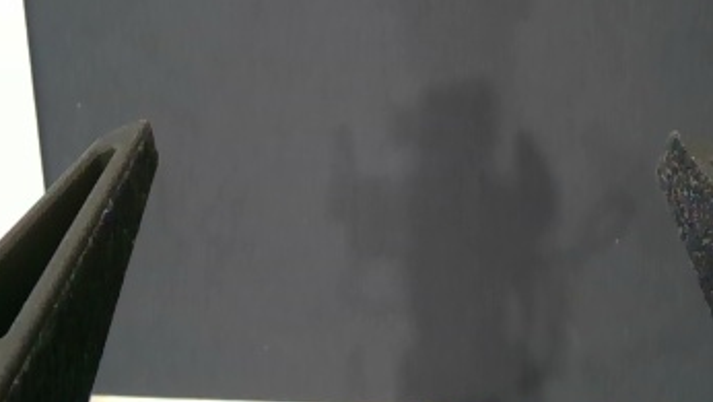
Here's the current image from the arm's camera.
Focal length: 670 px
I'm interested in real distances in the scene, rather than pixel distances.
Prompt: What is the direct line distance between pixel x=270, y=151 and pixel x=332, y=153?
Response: Straight line: 1.5 inches.

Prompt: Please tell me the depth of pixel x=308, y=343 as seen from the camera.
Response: 16.9 inches, roughly.

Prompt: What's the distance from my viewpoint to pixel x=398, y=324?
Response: 16.5 inches, roughly.

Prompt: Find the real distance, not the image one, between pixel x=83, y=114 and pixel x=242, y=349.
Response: It's about 7.1 inches.

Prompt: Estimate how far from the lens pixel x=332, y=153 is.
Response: It's 15.9 inches away.

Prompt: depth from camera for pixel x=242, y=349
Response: Around 17.2 inches.

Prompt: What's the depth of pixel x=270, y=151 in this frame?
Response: I'd estimate 16.1 inches.

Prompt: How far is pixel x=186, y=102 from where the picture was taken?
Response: Roughly 16.2 inches.

